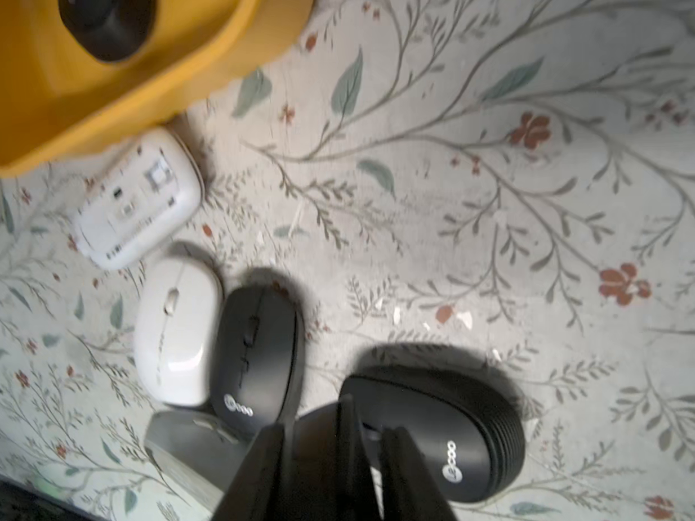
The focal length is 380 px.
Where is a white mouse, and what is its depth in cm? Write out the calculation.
Location: (183, 297)
Opposite edges: (165, 403), (185, 258)
Span in pixels = √((185 − 165)² + (403 − 258)²) = 146 px
Physical span ≈ 9.5 cm
Distance = focal length × physical span / span in pixels = 380 × 9.5 / 146 = 24.7 cm
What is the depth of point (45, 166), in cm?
30.8
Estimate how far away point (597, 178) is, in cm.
16.7
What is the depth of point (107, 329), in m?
0.317
